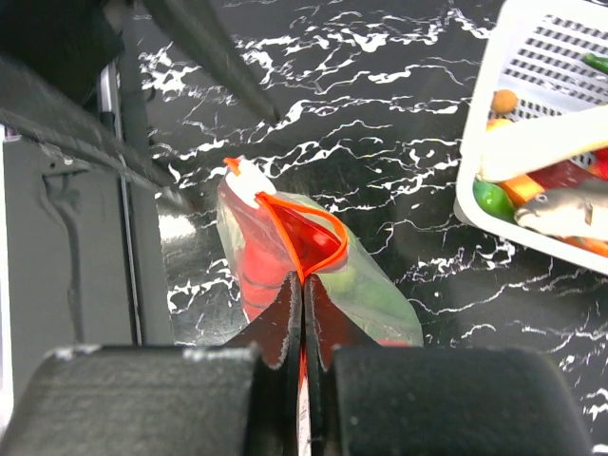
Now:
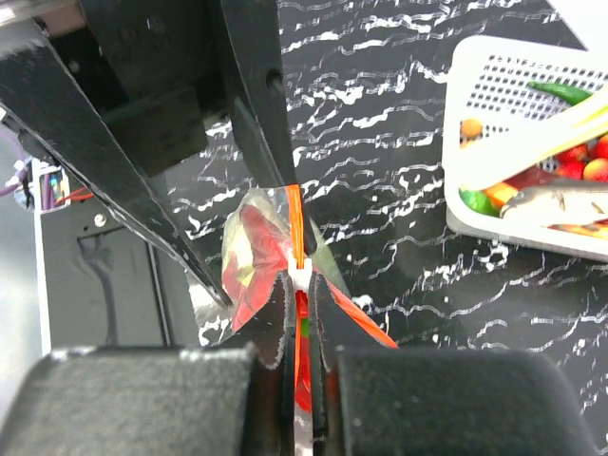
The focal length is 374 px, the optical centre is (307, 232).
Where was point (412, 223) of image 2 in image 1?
[415, 205]
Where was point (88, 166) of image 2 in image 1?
moved
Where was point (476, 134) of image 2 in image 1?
[508, 110]
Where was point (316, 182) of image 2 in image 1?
[316, 143]
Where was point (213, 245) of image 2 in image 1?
[193, 201]
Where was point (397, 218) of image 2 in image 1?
[400, 197]
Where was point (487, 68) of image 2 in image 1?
[539, 31]
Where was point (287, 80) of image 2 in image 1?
[300, 12]
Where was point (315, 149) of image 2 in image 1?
[321, 103]
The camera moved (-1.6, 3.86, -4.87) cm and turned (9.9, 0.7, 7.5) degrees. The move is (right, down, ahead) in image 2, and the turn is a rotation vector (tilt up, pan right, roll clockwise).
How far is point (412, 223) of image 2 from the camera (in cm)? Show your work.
Match in image 1: (415, 205)
Lens distortion: small
Corrected for the turn = (415, 205) rotated by (-9.9, -0.7, -7.5) degrees = (410, 256)
Shift in y = 256 - 223 = 33 px
Pixels from centre = 256 - 232 = 24 px
Depth = (focal length * move down - pixels from centre * move ahead) / shift = (374 * 3.86 - 24 * (-4.87)) / 33 = (1443.64 - (-116.88)) / 33 = 1560.52 / 33 = 47.3 cm
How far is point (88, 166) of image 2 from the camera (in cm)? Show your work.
Match in image 1: it moved, so can't triangulate
Depth by eye: about 12.6 cm
